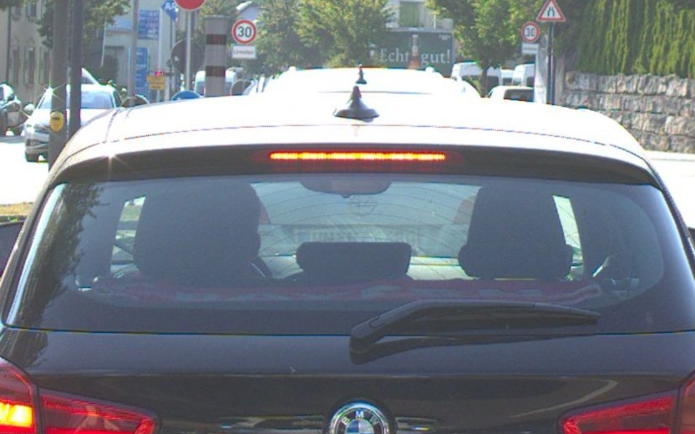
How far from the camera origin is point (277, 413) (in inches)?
193

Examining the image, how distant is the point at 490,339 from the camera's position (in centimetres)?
496

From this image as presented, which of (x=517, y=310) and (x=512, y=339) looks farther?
(x=517, y=310)

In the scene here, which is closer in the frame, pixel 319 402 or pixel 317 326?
pixel 319 402

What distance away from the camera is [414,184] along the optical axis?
528 cm

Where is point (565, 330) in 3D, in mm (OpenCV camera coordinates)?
(400, 209, 5277)

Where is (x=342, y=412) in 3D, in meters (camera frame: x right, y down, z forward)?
(-0.01, 0.33, 4.90)

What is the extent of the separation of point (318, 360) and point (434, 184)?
514mm

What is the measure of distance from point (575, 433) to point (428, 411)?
26cm

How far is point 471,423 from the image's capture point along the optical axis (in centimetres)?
489

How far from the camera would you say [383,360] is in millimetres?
4914

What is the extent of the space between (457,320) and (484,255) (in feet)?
0.84

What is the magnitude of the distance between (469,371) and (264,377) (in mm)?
366

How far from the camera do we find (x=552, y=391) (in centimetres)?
490

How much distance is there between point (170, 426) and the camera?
492 centimetres

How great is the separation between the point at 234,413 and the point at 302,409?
0.12 metres

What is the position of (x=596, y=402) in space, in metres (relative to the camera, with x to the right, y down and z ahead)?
(0.43, 0.32, 4.94)

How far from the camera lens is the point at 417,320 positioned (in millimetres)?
5295

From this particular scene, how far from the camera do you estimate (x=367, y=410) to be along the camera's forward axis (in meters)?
4.95

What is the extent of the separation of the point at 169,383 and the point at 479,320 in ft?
2.29
